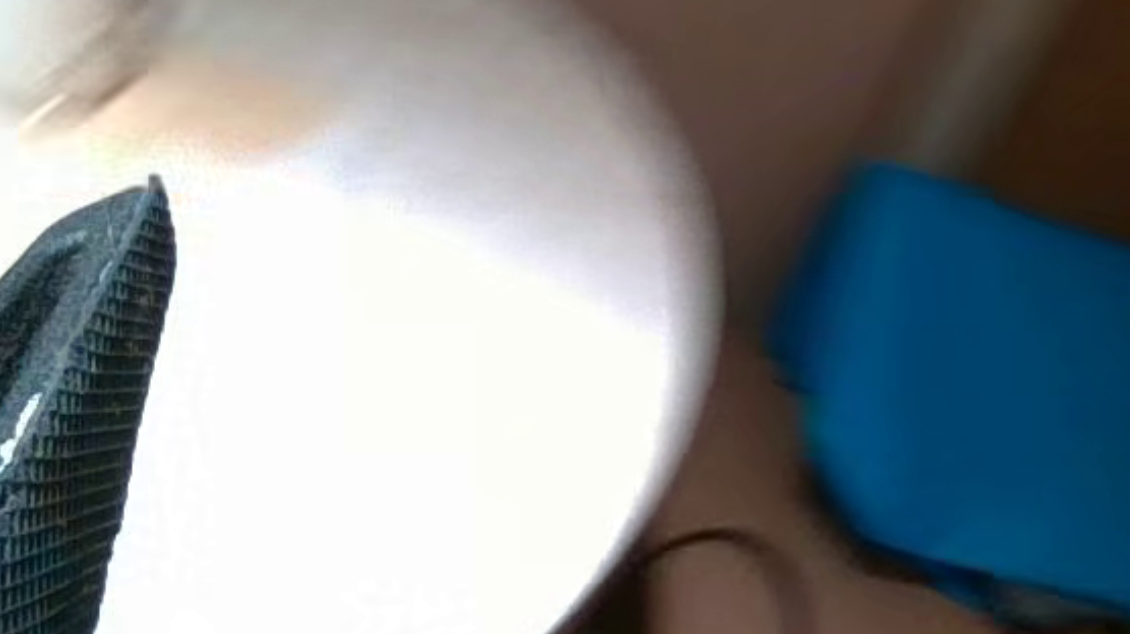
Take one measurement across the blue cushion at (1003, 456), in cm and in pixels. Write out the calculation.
Real size ~ 25.3 cm
Endpoints: (955, 592), (1086, 229)
Size in the image = sqrt((1086 - 955)**2 + (592 - 229)**2) = 386 px
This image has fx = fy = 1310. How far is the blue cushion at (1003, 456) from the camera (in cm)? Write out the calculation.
Depth = focal length * real size / size in the image = 1310 * 25.3 / 386 = 85.9 cm
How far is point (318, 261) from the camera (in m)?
0.511
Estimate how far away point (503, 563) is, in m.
0.417
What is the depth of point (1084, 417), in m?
0.782
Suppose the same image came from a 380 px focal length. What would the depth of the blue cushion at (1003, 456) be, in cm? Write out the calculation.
Depth = focal length * real size / size in the image = 380 * 25.3 / 386 = 24.9 cm
